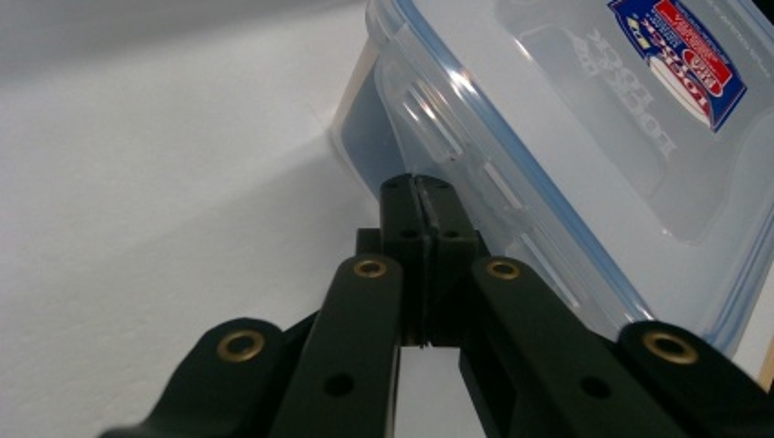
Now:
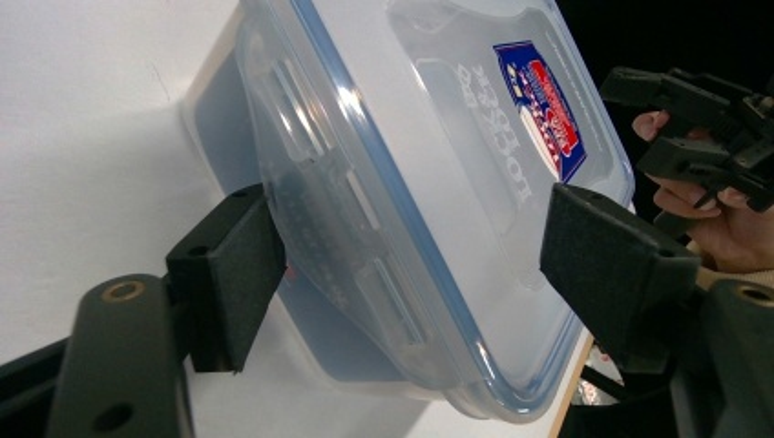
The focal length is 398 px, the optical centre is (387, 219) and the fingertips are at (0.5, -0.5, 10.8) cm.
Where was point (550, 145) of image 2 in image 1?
[693, 89]
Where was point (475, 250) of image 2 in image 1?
[621, 215]
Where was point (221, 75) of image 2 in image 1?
[360, 98]
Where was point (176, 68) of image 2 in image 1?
[323, 101]
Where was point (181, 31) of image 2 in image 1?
[322, 70]
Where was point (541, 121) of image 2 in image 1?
[677, 66]
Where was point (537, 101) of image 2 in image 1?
[669, 45]
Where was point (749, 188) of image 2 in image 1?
out of view
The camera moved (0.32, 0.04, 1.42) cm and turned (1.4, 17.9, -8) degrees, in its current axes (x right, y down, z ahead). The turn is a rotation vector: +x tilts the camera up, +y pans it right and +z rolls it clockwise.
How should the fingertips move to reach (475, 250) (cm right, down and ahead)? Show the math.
Same point in image 1: (621, 215)
Lens distortion: small
With the camera's turn undone = (621, 215) rotated by (-1.4, -17.9, 8) degrees = (474, 245)
Parallax in y = 245 − 250 = -5 px, too small to triangulate
Depth ≈ 10.7 cm
Right of the camera = (x − centre x) × depth / focal length = (475 − 387) × 10.7 / 398 = 2.4 cm
Down from the camera = (y − centre y) × depth / focal length = (250 − 219) × 10.7 / 398 = 0.8 cm
Offset = (right, down, depth) − fingertips = (2.4, 0.8, 10.7) − (0.5, -0.5, 10.8) = (1.9, 1.3, -0.1) cm
Between the fingers? maybe
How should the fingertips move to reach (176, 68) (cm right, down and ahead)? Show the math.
Same point in image 1: (323, 101)
Lens distortion: small, but the shift is too small to rely on once the turn is undone
Depth ≈ 12.7 cm
Right of the camera = (x − centre x) × depth / focal length = (176 − 387) × 12.7 / 398 = -6.7 cm
Down from the camera = (y − centre y) × depth / focal length = (68 − 219) × 12.7 / 398 = -4.8 cm
Offset = (right, down, depth) − fingertips = (-6.7, -4.8, 12.7) − (0.5, -0.5, 10.8) = (-7.2, -4.3, 1.9) cm
Between the fingers? no
